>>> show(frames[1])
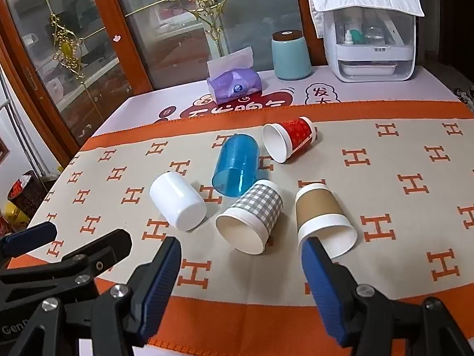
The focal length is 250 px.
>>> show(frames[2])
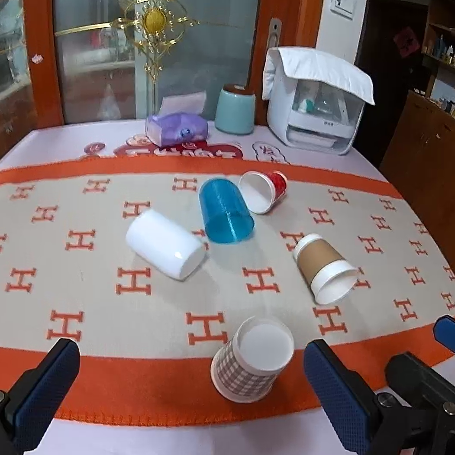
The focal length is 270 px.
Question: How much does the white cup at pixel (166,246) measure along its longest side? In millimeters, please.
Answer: 105 millimeters

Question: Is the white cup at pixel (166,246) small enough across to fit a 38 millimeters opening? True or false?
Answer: false

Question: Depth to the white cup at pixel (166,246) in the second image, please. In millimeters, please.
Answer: 326 millimeters

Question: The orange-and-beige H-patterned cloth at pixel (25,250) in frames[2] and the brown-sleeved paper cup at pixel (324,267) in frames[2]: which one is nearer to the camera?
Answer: the brown-sleeved paper cup

